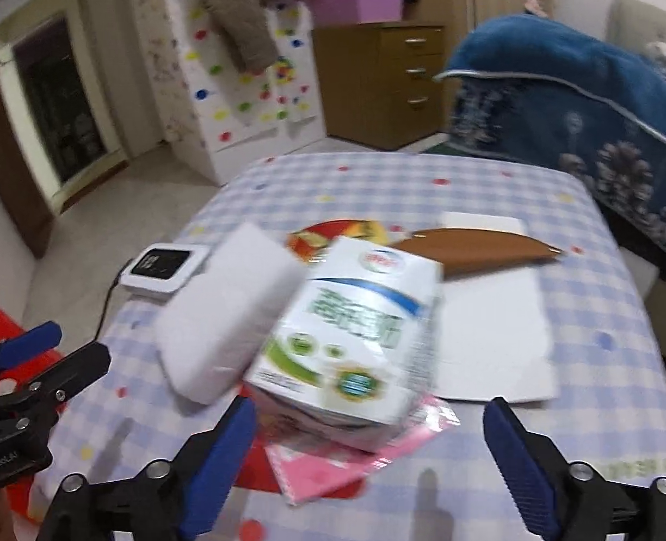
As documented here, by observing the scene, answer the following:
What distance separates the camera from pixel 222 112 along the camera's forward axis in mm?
1270

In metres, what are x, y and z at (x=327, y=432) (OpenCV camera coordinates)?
(-0.004, 0.075, 0.143)

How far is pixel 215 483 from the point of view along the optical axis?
74mm

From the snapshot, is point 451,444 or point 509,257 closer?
point 451,444

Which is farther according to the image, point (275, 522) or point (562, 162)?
point (562, 162)

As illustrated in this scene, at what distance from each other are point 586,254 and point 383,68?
1.217 meters

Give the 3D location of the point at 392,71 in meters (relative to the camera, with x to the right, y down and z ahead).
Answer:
(0.211, -0.813, 1.174)

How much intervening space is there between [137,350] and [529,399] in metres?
0.270

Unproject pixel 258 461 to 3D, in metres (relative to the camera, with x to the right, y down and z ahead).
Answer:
(-0.041, 0.096, 0.149)

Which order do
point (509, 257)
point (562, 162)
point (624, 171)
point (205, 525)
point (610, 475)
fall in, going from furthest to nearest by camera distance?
point (562, 162), point (624, 171), point (509, 257), point (610, 475), point (205, 525)

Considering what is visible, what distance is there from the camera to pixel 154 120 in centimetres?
242.1

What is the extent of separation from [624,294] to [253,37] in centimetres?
132.5

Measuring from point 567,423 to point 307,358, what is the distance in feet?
0.465

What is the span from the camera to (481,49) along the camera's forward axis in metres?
0.371

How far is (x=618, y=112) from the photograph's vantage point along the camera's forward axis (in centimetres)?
28.6

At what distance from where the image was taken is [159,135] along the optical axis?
2.516 m

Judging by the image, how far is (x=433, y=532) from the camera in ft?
0.363

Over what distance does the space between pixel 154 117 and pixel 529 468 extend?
10.419 ft

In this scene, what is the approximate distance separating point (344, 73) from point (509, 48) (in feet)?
3.720

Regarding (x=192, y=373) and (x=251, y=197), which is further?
(x=251, y=197)

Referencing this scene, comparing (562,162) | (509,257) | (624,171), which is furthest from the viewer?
(562,162)

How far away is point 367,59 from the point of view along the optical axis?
116.6 centimetres

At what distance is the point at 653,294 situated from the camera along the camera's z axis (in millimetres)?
363
